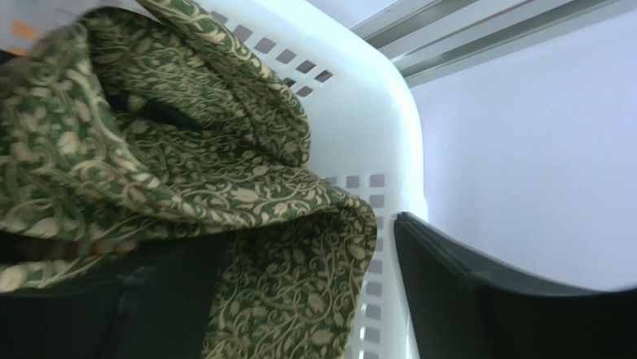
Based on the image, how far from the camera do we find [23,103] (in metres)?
0.079

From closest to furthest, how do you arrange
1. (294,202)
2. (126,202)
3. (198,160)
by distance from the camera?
1. (126,202)
2. (294,202)
3. (198,160)

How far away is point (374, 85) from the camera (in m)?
0.159

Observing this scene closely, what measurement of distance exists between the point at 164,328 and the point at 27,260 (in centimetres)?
5.6

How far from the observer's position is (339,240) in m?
0.146

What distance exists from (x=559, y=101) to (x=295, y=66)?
0.349ft

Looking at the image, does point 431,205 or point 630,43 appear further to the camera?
point 431,205

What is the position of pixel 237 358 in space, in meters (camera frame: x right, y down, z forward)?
(-0.031, 0.069, 0.132)

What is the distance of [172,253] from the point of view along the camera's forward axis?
0.096m

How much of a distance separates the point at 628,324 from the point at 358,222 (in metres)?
0.099

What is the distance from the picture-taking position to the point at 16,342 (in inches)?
1.71

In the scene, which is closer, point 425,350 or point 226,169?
point 425,350

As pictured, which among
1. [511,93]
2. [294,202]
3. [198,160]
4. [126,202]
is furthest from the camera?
[511,93]

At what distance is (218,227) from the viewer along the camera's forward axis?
10.9 cm

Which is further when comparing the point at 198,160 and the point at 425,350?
the point at 198,160

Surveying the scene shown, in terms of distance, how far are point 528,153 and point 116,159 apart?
14.9 cm

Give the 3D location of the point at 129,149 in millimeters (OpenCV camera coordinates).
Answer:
(-41, -7, 75)

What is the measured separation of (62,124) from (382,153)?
5.12 inches

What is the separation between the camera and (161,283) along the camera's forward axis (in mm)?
79

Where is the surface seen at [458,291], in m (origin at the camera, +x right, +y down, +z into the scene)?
(0.029, 0.024, 0.074)

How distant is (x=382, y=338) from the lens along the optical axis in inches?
6.21

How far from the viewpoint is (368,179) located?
0.176 metres
